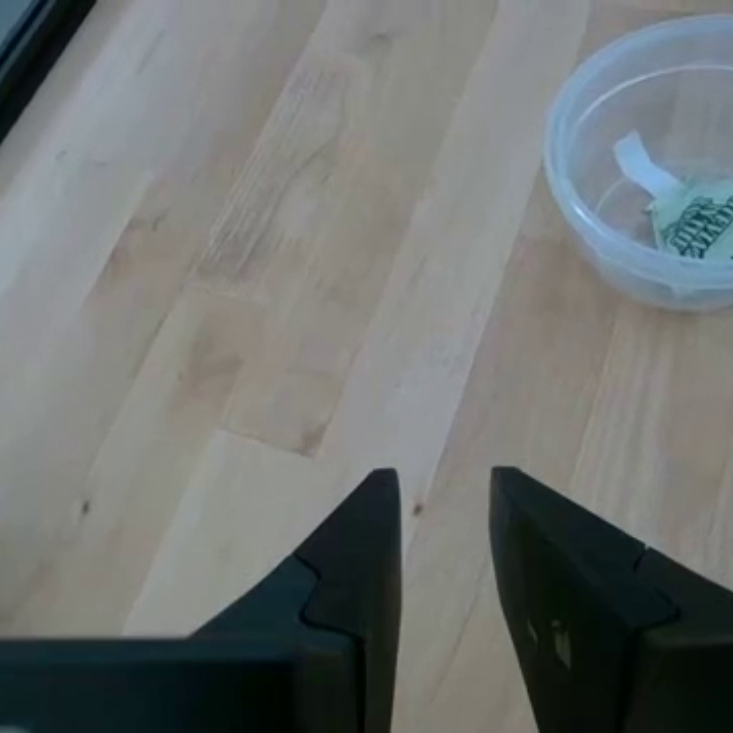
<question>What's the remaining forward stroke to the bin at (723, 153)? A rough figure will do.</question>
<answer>About 17 cm.</answer>
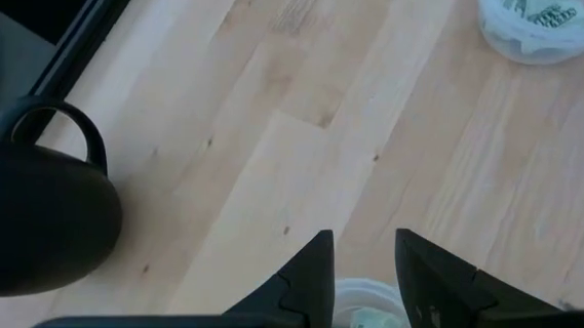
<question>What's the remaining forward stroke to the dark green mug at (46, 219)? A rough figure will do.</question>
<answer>About 8 cm.</answer>
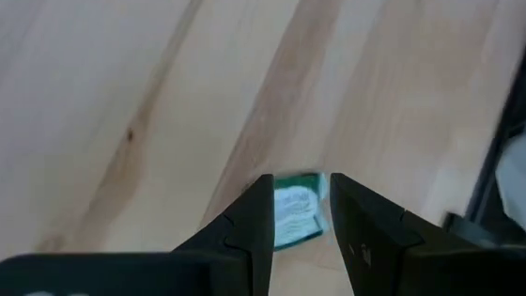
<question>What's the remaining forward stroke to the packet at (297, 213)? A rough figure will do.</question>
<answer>About 4 cm.</answer>
